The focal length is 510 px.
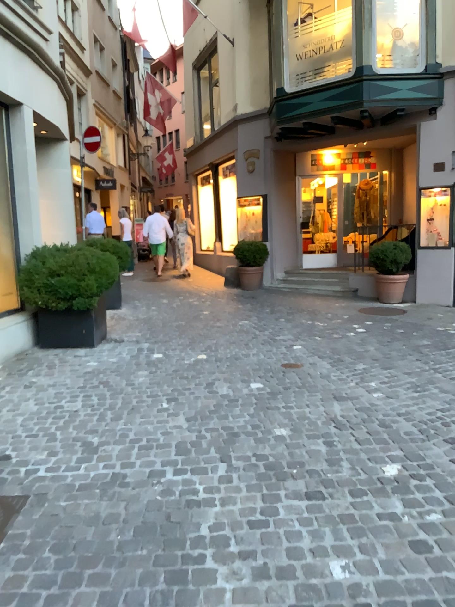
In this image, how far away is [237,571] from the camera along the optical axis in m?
1.94

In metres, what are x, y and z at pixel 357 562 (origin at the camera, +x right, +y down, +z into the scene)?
(0.51, 1.03, 1.99)

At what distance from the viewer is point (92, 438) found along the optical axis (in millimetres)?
3160

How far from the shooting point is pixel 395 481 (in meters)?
2.60

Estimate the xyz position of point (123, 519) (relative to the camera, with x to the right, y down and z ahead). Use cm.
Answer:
(-47, 100, 230)

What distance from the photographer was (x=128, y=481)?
2.63m

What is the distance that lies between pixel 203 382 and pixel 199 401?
1.47ft

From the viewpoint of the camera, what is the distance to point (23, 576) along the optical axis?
192 cm

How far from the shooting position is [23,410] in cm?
367

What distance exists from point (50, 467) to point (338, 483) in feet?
5.13

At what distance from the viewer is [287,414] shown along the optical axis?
3.52m

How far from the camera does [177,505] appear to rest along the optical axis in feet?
7.89

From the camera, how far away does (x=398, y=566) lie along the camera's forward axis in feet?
6.42

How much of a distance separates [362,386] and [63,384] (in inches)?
96.1

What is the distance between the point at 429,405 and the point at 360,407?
1.66 feet

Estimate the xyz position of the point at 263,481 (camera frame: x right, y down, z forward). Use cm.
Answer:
(19, 95, 261)
